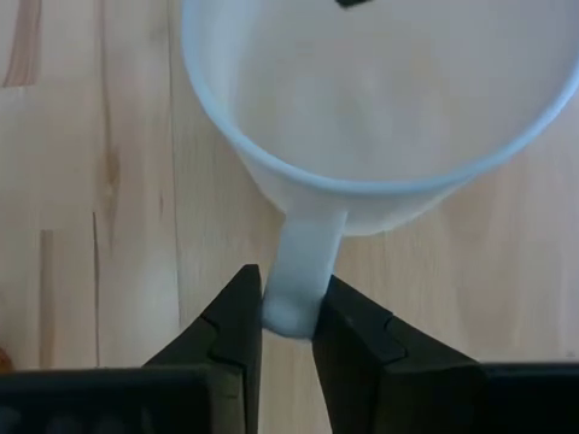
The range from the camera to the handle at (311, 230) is 9 cm.
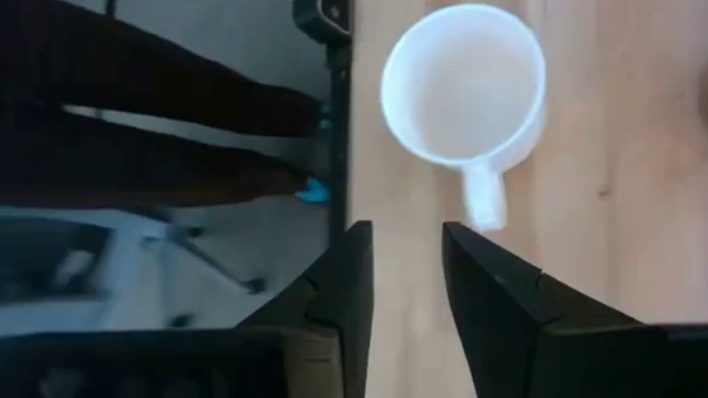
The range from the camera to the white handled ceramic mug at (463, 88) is 28 cm.
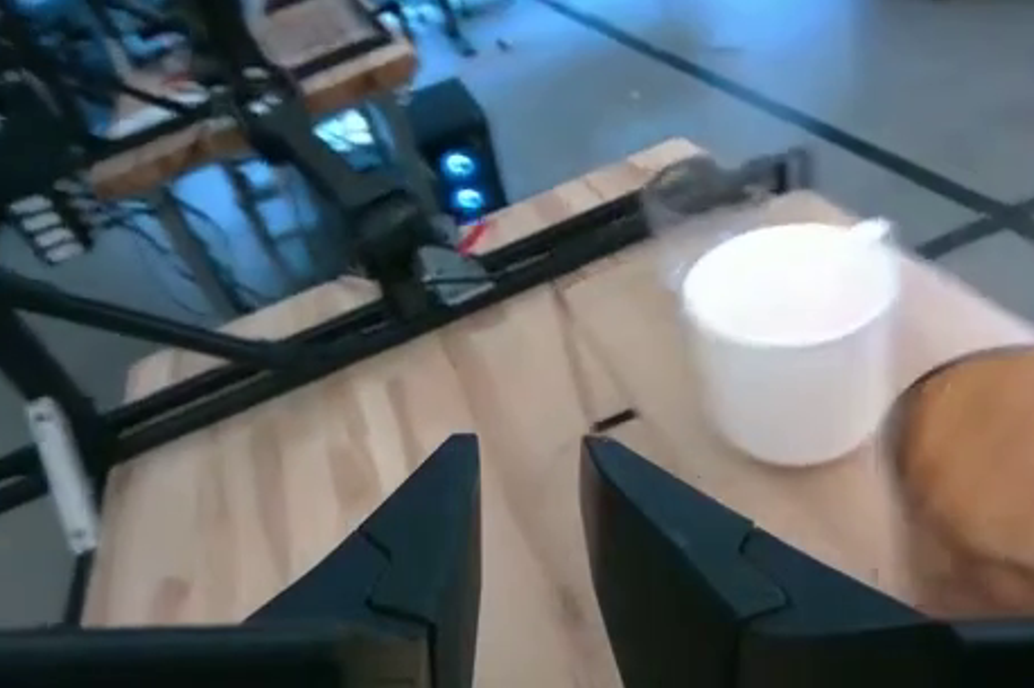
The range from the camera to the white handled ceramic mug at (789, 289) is 33 cm.
